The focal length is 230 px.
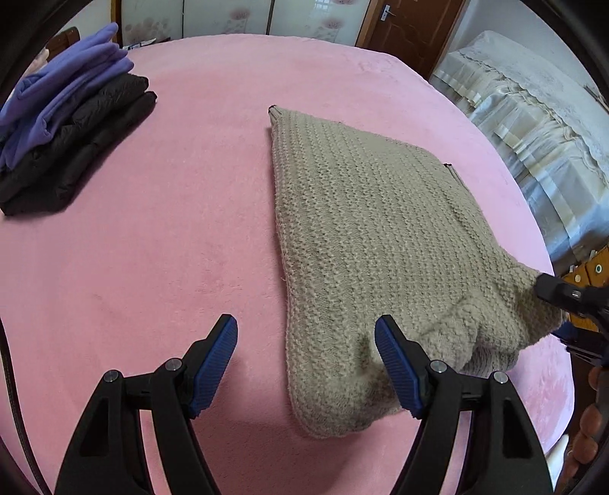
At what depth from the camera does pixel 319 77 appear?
0.442 m

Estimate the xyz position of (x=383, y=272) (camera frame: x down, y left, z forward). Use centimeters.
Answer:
(1.0, -5.7, 15.9)

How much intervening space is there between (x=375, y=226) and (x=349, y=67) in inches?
27.06

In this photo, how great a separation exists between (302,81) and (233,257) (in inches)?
17.73

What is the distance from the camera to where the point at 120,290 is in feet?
0.500

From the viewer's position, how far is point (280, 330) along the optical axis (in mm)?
166

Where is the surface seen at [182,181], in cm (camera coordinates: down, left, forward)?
(-8.1, 12.6, 21.4)

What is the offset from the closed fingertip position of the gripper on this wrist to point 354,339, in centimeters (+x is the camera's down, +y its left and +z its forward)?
(1.6, -3.3, 0.8)

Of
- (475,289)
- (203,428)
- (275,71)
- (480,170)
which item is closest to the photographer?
(203,428)

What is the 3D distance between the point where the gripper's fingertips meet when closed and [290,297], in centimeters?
3.6

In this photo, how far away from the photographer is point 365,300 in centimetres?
15.0

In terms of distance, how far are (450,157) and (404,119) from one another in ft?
0.406

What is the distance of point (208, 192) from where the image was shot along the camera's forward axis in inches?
8.34

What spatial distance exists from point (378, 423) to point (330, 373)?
73 millimetres

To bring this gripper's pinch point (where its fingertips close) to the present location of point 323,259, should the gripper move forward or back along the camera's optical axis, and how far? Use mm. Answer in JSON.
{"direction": "forward", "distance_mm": 33}

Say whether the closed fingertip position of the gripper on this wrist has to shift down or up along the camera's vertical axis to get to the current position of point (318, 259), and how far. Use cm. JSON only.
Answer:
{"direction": "up", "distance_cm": 3.4}

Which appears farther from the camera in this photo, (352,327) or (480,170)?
(480,170)

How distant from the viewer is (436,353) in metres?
0.121

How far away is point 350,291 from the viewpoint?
15.3 cm

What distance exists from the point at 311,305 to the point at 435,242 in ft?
0.382

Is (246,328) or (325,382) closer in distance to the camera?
(325,382)

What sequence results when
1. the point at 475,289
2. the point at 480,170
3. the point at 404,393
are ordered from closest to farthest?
the point at 404,393 → the point at 475,289 → the point at 480,170

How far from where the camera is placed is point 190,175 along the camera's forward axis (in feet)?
0.720

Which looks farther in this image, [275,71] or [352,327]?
[275,71]

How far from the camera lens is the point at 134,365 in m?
0.129

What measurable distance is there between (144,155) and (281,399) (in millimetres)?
317

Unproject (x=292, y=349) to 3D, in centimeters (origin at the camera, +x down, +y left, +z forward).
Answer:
(6.0, 0.7, 14.7)
